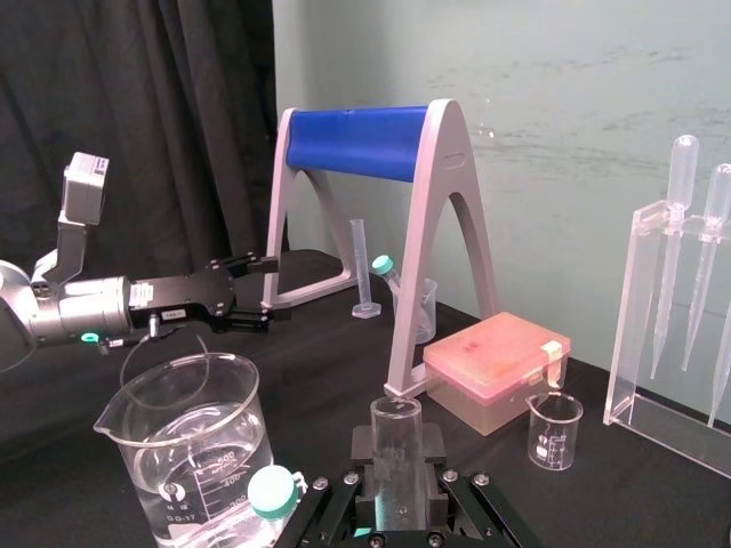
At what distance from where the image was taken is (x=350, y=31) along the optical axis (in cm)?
104.6

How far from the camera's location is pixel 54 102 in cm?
102.9

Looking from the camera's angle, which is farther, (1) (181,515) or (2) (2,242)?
(2) (2,242)

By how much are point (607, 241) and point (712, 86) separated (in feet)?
0.782

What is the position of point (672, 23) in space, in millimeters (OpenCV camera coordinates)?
(370, -316, 547)

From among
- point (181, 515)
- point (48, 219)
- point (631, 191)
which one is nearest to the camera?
point (181, 515)

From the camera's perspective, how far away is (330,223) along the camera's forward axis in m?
0.674

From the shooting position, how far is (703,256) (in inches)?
12.40

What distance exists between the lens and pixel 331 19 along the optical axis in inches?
42.78

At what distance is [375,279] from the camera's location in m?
0.741

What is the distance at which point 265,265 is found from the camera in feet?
1.624

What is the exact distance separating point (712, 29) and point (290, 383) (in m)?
0.631

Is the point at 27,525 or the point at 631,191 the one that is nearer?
the point at 27,525

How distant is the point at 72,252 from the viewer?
0.362m

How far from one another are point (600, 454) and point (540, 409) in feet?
0.205

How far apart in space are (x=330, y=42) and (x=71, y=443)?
1.038 m

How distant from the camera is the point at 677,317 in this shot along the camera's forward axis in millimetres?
634

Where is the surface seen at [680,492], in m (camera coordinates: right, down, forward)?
(0.223, 0.153, 0.321)

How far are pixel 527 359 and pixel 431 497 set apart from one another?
286mm

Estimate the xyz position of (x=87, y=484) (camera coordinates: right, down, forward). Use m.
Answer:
(-0.241, 0.174, 0.379)

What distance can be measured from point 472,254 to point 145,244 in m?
1.014

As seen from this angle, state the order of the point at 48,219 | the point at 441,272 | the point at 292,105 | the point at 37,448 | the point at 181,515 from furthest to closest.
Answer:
1. the point at 292,105
2. the point at 48,219
3. the point at 441,272
4. the point at 37,448
5. the point at 181,515

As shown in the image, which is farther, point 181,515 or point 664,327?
point 664,327
